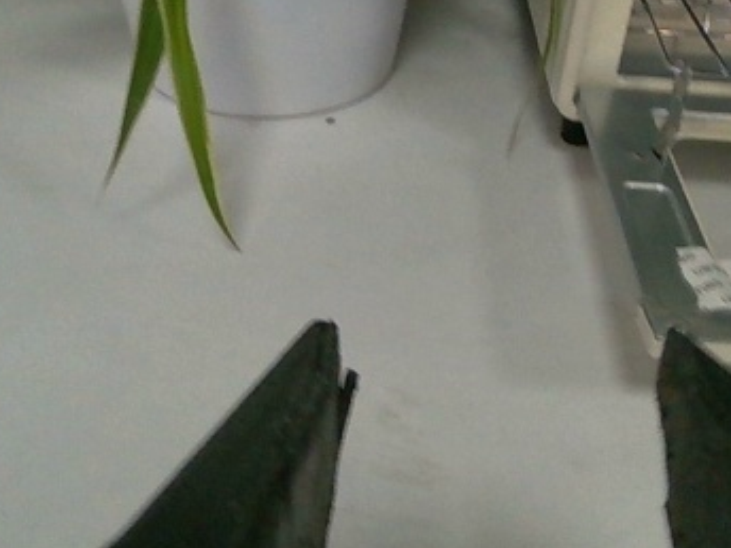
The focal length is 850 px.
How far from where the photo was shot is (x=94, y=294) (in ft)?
1.032

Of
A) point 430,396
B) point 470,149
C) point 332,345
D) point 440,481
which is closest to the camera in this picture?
point 332,345

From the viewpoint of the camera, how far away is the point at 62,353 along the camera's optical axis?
292 millimetres

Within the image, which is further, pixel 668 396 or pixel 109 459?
pixel 109 459

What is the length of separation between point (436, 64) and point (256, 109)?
0.391 feet

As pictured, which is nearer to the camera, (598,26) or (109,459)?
(109,459)

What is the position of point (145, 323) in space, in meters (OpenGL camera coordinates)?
(-0.076, -0.017, -0.303)

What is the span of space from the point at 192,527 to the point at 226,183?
0.312 m

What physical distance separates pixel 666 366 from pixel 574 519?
0.163 m

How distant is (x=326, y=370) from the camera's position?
9.1 cm

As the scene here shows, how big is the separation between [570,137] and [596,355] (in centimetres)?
14.4

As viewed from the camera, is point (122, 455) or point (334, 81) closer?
point (122, 455)

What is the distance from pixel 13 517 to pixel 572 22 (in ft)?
0.890

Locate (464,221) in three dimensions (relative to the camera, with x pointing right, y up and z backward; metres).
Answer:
(0.042, 0.022, -0.357)

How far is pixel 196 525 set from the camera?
0.069 m

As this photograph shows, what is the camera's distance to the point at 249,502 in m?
0.072

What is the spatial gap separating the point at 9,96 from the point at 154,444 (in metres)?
0.244

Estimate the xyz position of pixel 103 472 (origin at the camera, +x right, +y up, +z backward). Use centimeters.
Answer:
(-7.6, -5.7, -25.5)

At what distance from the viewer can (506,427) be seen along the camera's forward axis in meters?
0.271

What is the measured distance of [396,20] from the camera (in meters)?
0.422

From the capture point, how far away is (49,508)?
0.246 m

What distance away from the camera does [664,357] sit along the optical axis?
0.320 feet

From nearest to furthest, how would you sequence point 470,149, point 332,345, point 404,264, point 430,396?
point 332,345 < point 430,396 < point 404,264 < point 470,149
